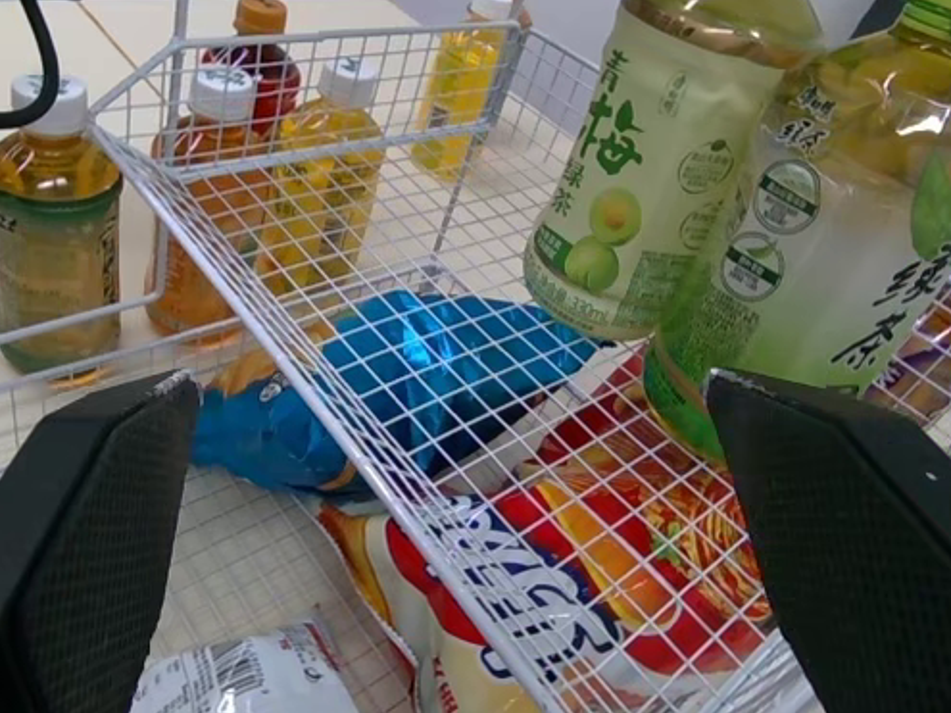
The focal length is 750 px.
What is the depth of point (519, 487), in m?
0.274
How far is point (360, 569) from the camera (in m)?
0.302
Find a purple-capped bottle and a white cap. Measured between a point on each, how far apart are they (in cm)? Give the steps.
Purple-capped bottle: at (909, 383), depth ≈ 44.0 cm
White cap: at (346, 79), depth ≈ 37.4 cm
Gap across the image ≈ 36.5 cm
Depth gap = 44.0 - 37.4 = 6.6 cm
Straight-line distance = √(gap across the image² + depth gap²) = √(36.5² + 6.6²) = 37.1 cm
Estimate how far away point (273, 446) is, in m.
0.268
